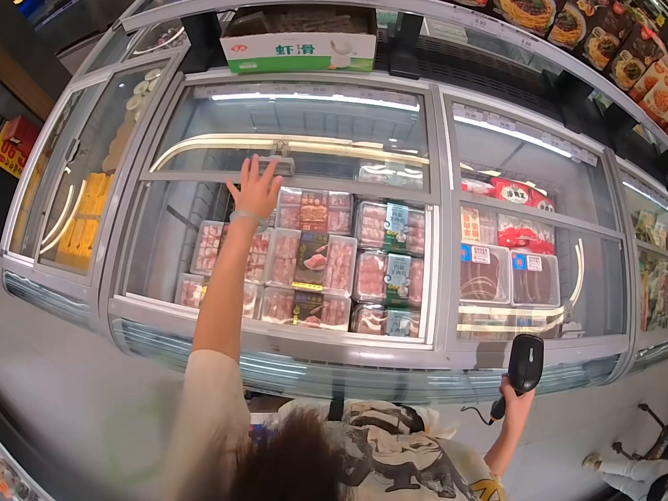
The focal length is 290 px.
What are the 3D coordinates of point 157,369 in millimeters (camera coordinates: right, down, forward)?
(-450, 309, 600)

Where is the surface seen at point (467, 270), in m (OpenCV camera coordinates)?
(0.388, 0.058, 0.780)

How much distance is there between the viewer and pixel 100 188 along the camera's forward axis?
1.011 metres

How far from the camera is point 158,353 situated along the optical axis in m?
0.560

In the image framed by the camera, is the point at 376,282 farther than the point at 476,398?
Yes

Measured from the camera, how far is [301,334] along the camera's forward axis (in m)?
0.516

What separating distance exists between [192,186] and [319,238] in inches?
16.76

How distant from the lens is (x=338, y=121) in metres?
0.790

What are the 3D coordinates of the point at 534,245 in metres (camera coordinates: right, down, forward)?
(0.715, -0.018, 0.855)

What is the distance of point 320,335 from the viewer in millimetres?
524

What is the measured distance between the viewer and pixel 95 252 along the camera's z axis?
52.3 cm

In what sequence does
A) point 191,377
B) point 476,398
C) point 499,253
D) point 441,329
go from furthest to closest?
point 499,253 > point 476,398 > point 441,329 > point 191,377

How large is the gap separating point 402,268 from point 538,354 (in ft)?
1.582

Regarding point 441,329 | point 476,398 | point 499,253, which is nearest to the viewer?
point 441,329

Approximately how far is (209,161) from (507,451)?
106.8 centimetres

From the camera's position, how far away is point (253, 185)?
1.600 ft

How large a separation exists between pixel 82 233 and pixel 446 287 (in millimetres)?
1319

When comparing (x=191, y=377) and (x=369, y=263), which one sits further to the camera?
(x=369, y=263)

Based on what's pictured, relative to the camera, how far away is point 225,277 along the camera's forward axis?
0.380 metres

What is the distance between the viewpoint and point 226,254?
399 mm

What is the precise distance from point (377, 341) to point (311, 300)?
287 mm

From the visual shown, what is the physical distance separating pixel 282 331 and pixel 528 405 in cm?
46.9
